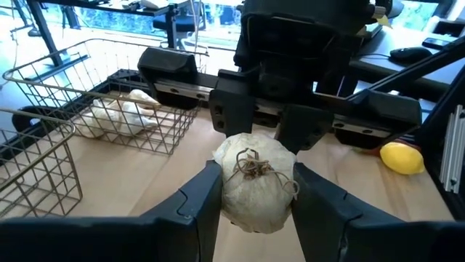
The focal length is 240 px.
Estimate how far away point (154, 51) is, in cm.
15.5
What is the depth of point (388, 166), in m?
0.429
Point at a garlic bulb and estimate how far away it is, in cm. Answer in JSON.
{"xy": [256, 161], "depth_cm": 9.9}
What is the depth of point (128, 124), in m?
0.439
